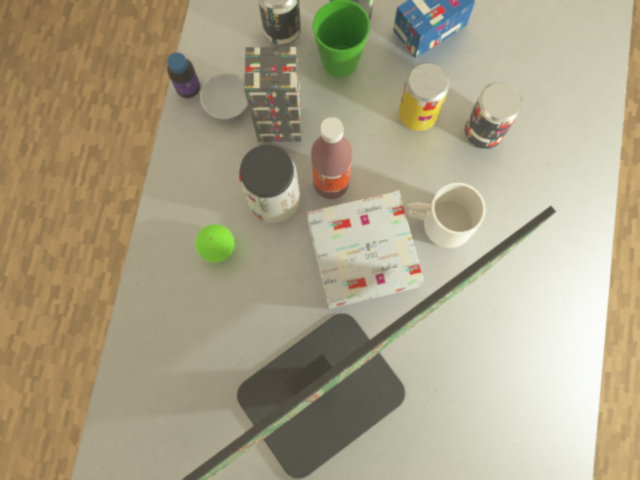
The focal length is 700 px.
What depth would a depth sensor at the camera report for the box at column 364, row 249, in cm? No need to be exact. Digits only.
106
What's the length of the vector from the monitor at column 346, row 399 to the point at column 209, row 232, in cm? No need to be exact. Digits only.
33
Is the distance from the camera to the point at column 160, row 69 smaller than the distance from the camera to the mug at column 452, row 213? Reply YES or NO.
NO.
